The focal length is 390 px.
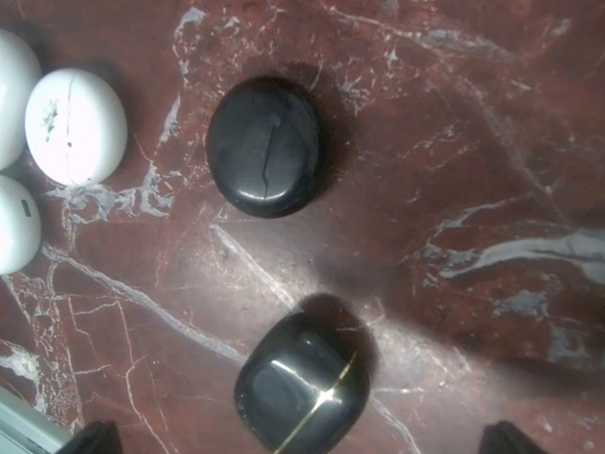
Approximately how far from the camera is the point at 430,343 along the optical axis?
0.148m

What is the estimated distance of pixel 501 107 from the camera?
0.425 feet

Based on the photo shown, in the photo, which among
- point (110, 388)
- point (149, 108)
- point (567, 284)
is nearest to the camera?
point (567, 284)

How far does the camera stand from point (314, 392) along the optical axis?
141 millimetres

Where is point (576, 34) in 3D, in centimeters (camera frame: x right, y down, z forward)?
(8.5, -5.6, 12.0)

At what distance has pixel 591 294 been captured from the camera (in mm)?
129

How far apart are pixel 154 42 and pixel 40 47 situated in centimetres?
7.1

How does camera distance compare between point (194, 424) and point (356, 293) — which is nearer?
point (356, 293)

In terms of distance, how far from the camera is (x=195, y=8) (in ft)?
0.529

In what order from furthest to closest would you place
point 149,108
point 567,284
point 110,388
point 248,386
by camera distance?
point 110,388 → point 149,108 → point 248,386 → point 567,284

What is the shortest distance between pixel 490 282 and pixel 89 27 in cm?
20.4

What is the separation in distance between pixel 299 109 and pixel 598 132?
0.095 m

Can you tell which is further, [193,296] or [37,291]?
[37,291]

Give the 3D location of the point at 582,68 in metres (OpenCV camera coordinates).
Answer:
(0.087, -0.046, 0.121)

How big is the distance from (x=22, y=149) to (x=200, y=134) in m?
0.105

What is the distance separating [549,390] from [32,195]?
0.828 ft

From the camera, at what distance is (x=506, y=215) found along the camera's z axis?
13.3cm

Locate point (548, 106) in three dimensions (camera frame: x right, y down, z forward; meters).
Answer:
(0.079, -0.036, 0.125)

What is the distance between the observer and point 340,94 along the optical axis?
0.147 m

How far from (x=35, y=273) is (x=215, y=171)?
5.59 inches

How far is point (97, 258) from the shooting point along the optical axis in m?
0.198

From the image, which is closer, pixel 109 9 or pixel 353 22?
pixel 353 22

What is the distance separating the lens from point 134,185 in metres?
0.184
